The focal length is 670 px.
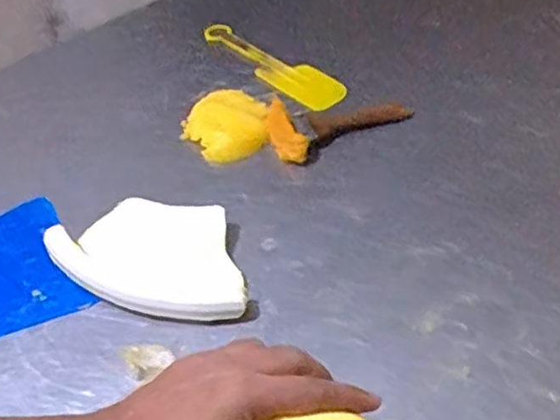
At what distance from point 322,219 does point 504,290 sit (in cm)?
15.3

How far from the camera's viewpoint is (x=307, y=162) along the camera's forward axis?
58.6 cm

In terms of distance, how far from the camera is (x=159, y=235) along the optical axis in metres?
0.522

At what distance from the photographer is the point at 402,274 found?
494mm

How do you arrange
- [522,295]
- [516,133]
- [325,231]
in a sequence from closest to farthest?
[522,295]
[325,231]
[516,133]

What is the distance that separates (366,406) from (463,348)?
0.346 feet

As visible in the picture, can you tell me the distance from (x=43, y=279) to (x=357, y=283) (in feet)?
0.775

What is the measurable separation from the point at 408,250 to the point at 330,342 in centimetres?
10.6

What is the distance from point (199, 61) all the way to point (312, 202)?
0.278m

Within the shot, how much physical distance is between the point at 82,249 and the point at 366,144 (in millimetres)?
258

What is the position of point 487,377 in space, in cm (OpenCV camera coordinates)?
(13.4, 10.9, 42.6)

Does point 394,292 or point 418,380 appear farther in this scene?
point 394,292

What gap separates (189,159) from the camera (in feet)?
2.031

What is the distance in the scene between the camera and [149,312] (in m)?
0.482

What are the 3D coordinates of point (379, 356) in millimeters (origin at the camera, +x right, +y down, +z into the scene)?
(67, 98, 444)

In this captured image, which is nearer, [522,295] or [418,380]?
[418,380]

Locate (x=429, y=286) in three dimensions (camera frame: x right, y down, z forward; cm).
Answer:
(11.0, 5.6, 48.6)

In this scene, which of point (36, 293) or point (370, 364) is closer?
point (370, 364)

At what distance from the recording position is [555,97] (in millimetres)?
614

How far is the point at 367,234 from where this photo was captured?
0.530m

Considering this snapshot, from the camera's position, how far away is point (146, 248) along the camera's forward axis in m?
0.518

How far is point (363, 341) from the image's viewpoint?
454 millimetres

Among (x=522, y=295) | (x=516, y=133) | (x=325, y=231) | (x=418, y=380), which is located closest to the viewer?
(x=418, y=380)
